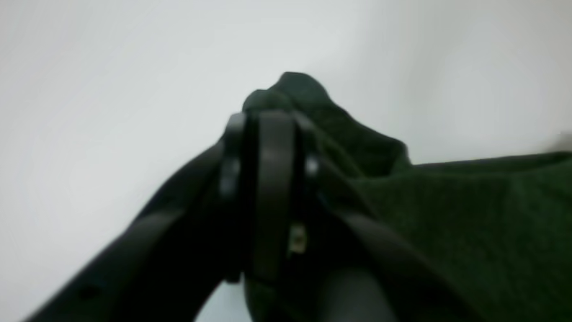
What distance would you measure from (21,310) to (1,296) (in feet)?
0.036

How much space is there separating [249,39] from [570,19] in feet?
0.545

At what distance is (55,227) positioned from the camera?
6.59 inches

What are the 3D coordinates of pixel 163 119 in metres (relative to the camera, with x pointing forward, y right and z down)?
(0.183, -0.058, -0.020)

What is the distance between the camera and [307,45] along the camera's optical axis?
197 mm

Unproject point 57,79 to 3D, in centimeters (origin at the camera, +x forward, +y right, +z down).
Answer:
(18.6, -11.1, -4.0)

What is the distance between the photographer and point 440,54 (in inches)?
7.83

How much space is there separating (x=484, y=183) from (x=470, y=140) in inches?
1.24

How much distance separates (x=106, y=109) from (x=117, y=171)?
0.031 m

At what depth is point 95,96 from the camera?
0.184 metres

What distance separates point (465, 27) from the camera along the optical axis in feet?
0.667

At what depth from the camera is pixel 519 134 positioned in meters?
0.190

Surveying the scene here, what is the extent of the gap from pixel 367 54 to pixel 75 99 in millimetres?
144

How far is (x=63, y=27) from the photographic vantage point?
19.2cm

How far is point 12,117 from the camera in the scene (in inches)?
7.08

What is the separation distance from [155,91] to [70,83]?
0.136 ft

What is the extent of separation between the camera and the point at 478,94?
0.195 metres

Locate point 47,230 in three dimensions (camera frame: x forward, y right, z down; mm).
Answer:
(167, -105, 31)
